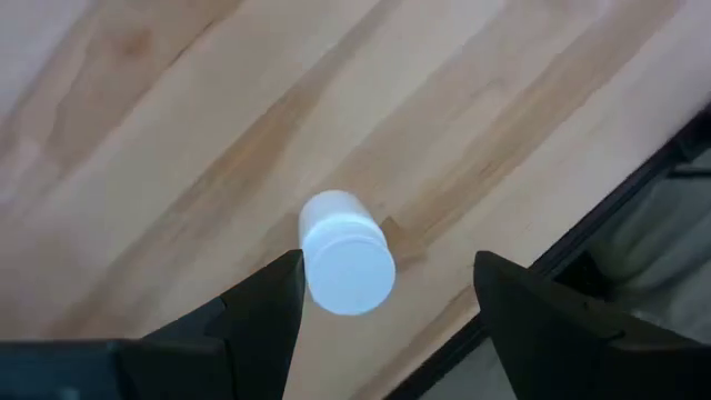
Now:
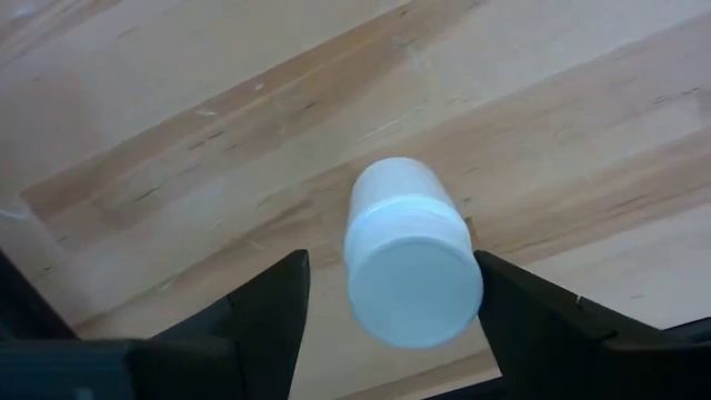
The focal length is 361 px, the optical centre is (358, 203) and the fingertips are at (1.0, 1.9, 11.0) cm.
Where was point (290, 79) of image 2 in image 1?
[222, 172]
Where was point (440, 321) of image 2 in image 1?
[370, 292]
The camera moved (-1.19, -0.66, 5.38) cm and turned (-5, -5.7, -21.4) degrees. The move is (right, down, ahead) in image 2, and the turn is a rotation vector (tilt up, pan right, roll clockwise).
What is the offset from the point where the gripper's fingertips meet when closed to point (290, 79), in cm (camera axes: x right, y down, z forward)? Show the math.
Match in image 1: (222, 172)
Lens distortion: small
With the camera's turn undone = (222, 172) rotated by (5, 5.7, 21.4) degrees = (285, 101)
Parallax in y = 101 − 79 = 22 px
Pixels from centre = 101 − 203 = -102 px
Depth = (focal length × move down − pixels from centre × move ahead) ÷ parallax = (361 × (-0.66) − (-102) × 5.38) ÷ 22 = (-238.26 − (-548.76)) ÷ 22 = 310.5 ÷ 22 = 14.1 cm
Right of the camera = (x − centre x) × depth ÷ focal length = (290 − 358) × 14.1 ÷ 361 = -2.7 cm
Down from the camera = (y − centre y) × depth ÷ focal length = (79 − 203) × 14.1 ÷ 361 = -4.8 cm
Offset = (right, down, depth) − fingertips = (-2.7, -4.8, 14.1) − (1.0, 1.9, 11.0) = (-3.7, -6.7, 3.1) cm
If I closed now, would that point be between the fingertips? no
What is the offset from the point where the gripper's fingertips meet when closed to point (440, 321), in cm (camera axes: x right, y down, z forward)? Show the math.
Match in image 1: (370, 292)
Lens distortion: small
With the camera's turn undone = (370, 292) rotated by (5, 5.7, 21.4) degrees = (378, 265)
Parallax in x = 378 − 440 = -62 px
Pixels from centre = 378 − 358 = 20 px
Depth = (focal length × move right − pixels from centre × move ahead) ÷ parallax = (361 × (-1.19) − 20 × 5.38) ÷ (-62) = (-429.59 − 107.6) ÷ (-62) = -537.19 ÷ (-62) = 8.7 cm
Right of the camera = (x − centre x) × depth ÷ focal length = (440 − 358) × 8.7 ÷ 361 = 2.0 cm
Down from the camera = (y − centre y) × depth ÷ focal length = (321 − 203) × 8.7 ÷ 361 = 2.8 cm
Offset = (right, down, depth) − fingertips = (2.0, 2.8, 8.7) − (1.0, 1.9, 11.0) = (1.0, 0.9, -2.3) cm
If I closed now, would that point be between the fingertips? yes
